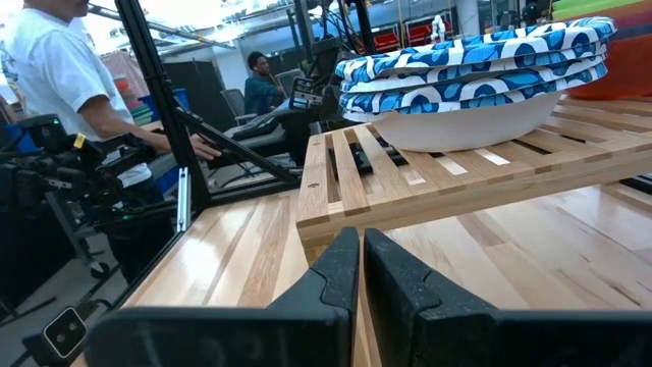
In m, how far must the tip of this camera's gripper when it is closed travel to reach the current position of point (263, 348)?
0.076

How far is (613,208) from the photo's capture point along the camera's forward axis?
1.337 ft

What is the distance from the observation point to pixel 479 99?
187 millimetres

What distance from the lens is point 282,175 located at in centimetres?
77.3

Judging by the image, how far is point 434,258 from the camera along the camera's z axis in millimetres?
395

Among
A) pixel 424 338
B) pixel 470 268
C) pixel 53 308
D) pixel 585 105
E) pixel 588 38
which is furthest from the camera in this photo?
pixel 53 308

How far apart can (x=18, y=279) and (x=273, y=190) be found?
2770mm

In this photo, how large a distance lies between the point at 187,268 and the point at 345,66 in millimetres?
434

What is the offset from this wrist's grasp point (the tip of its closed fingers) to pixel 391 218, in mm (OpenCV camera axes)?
(25, 0, 83)

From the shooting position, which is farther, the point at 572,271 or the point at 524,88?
the point at 572,271

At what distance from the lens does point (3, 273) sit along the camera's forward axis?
2.315 m

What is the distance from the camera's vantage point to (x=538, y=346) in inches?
1.39

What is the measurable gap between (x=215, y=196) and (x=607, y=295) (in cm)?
75.2

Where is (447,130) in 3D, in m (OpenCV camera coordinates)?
(0.076, -0.036, 0.216)

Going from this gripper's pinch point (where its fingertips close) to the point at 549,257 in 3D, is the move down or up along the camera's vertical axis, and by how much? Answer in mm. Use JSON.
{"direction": "down", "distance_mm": 57}

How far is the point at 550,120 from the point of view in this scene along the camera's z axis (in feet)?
0.845

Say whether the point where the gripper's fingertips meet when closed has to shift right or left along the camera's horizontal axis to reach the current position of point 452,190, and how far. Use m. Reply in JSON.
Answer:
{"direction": "right", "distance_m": 0.058}

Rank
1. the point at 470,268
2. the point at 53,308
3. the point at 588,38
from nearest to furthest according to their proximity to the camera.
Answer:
the point at 588,38, the point at 470,268, the point at 53,308

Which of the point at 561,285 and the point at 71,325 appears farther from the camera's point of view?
the point at 71,325

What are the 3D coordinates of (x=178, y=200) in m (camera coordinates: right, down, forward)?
(-0.338, 0.032, 0.733)

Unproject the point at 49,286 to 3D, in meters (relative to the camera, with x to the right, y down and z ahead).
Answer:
(-2.171, 0.777, 2.528)

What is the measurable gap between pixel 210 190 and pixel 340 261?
0.821 m

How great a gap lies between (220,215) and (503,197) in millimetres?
637

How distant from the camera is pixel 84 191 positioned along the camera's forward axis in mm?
772

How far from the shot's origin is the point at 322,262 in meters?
0.079

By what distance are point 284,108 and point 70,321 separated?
856 mm

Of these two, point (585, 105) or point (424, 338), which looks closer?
point (424, 338)
